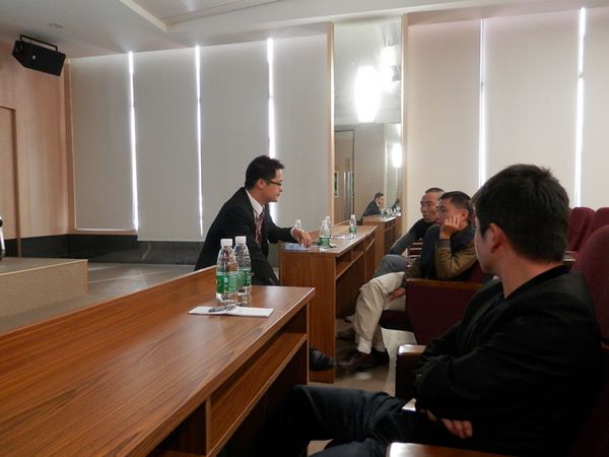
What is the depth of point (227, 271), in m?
1.347
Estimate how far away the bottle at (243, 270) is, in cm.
147.0
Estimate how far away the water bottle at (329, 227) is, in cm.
351.8
